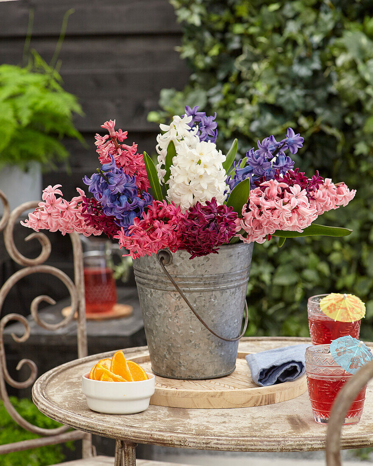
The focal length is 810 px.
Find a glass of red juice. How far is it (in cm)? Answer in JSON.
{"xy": [329, 385], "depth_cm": 111.4}
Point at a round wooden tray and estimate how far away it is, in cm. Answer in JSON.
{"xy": [220, 390], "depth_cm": 120.5}
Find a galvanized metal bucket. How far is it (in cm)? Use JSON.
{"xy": [205, 301], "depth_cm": 122.3}
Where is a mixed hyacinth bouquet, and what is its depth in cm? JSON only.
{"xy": [194, 192], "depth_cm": 115.5}
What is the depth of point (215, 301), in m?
1.23
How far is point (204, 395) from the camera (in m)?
1.19
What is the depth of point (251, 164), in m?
1.21
